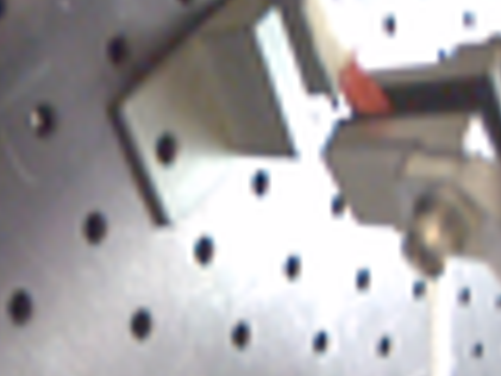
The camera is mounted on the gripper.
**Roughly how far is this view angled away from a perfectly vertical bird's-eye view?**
40 deg

